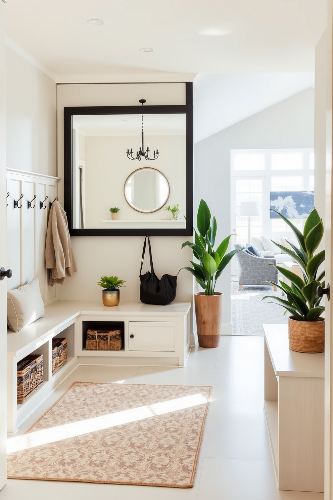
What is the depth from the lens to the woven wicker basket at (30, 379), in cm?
289.3
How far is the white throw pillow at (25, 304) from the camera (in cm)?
316.2
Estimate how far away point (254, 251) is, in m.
8.13
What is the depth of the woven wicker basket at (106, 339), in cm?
378.9
